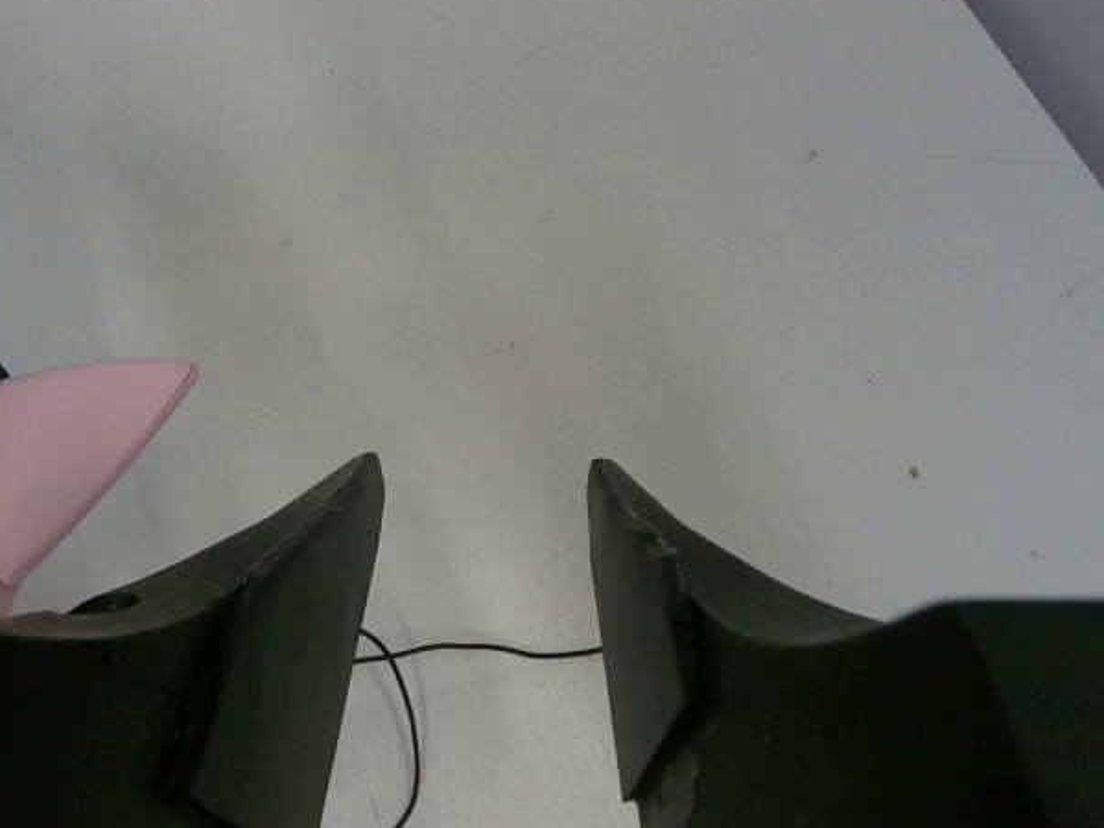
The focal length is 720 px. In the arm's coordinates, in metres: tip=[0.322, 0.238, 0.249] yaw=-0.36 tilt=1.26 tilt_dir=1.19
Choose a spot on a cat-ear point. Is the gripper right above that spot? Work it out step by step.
Cat-ear point: pixel (54, 445)
Going straight down, the gripper lands at: (470, 593)
Offset right in the picture ≈ -0.083 m
Offset up in the picture ≈ 0.001 m
Picture right, in the arm's axes = (cos(yaw), sin(yaw)) = (cos(-0.36), sin(-0.36)) = (0.936, -0.352)
Picture up, in the arm's axes = (-sin(yaw), cos(yaw)) = (0.352, 0.936)
Move = offset right × picture right + offset up × picture up = -0.083 × (0.936, -0.352) + 0.001 × (0.352, 0.936) = (-0.077, 0.030) m
Target = tip + move = (0.322, 0.238) + (-0.077, 0.030) = (0.245, 0.268) m
Distance to move = √((-0.077)² + 0.030²) = 0.083 m
Lined up (within 0.02 m)? 0.083 ≥ 0.02, so no
